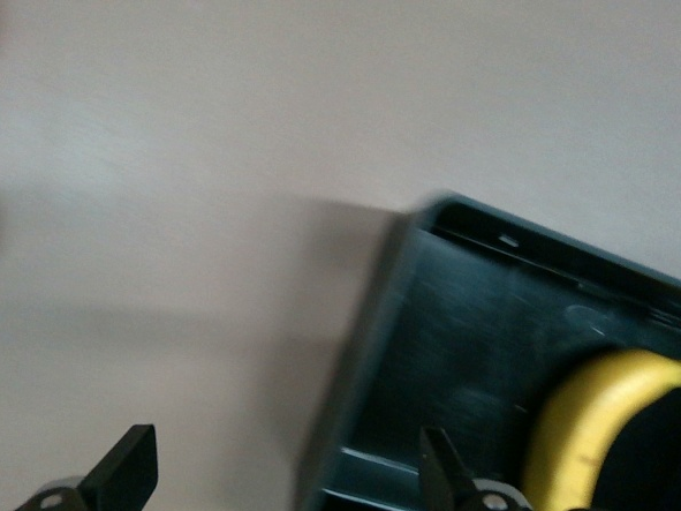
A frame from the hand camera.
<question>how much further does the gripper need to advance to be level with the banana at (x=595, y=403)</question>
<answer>14.4 cm from the fingertips.</answer>
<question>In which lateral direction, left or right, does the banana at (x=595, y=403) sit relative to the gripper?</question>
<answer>Right.</answer>
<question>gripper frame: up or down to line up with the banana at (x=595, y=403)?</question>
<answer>Move the gripper down.</answer>
